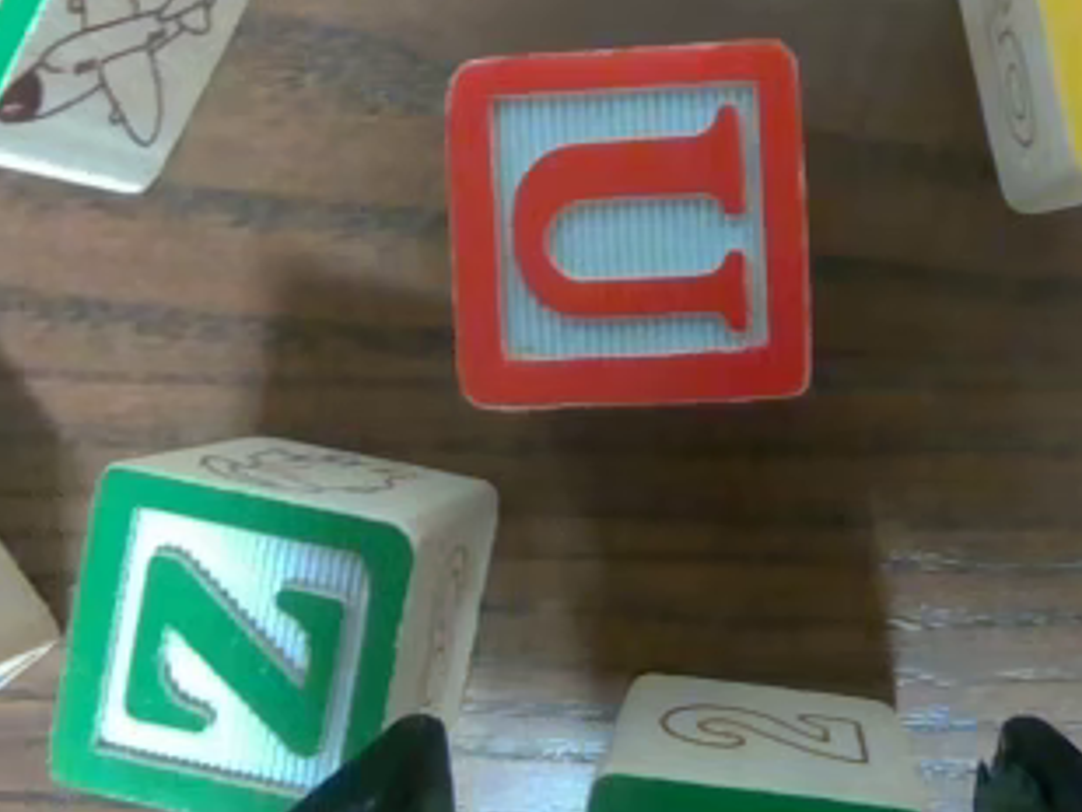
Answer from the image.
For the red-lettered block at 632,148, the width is 30 mm.
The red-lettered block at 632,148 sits 96 mm from the camera.
